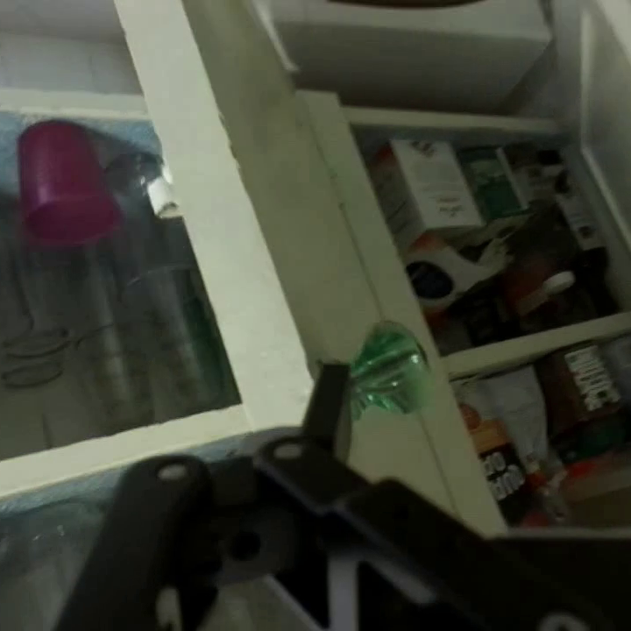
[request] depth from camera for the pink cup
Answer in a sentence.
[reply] The camera sees the pink cup at a depth of 51.5 cm.
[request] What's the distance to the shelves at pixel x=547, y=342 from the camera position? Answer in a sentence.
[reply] The distance between the camera and the shelves comes out to 76.4 cm.
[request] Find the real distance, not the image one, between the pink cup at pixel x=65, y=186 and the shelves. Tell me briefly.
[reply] Straight-line distance, the pink cup to the shelves: 52.6 cm.
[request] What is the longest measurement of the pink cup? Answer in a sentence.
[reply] Measured along its longest side, the pink cup is about 10.6 cm.
